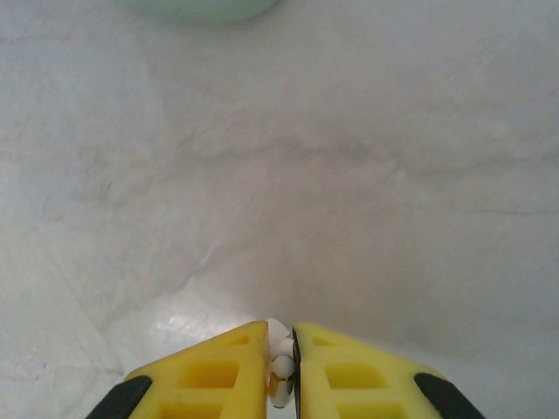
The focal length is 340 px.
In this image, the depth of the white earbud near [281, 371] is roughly 3 in.
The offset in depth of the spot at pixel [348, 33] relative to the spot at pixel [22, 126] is -1 in.
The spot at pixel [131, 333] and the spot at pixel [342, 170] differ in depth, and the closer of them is the spot at pixel [342, 170].
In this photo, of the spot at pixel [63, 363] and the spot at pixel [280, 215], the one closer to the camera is the spot at pixel [280, 215].
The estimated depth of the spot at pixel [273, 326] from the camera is 4 in.
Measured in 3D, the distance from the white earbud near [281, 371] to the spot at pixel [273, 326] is 1 in.
